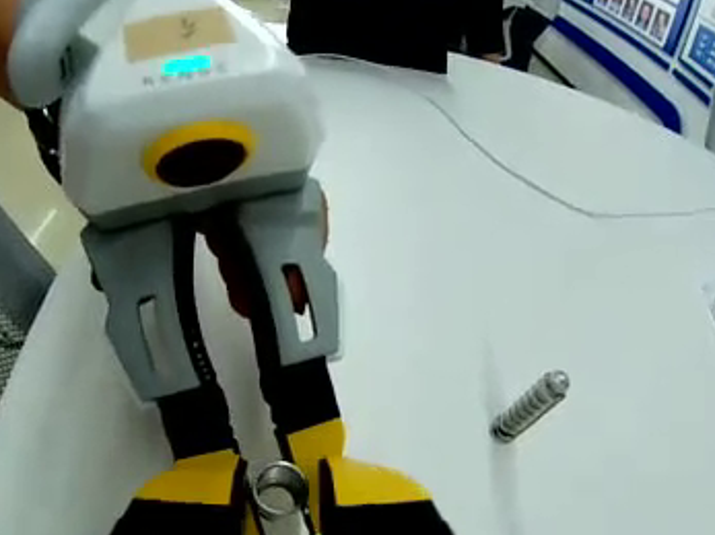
Out of point (608, 391) and point (594, 192), closest to the camera is point (608, 391).
Relative to the camera, point (417, 313) sits at a depth of 0.265 m.
In the real scene, point (285, 151) and point (608, 391) are separated by 0.264 m, point to point.
A string stretched from point (406, 389) to point (509, 114) would measure 0.430 m.
Point (509, 114) appears at a camera distance of 0.519 m.
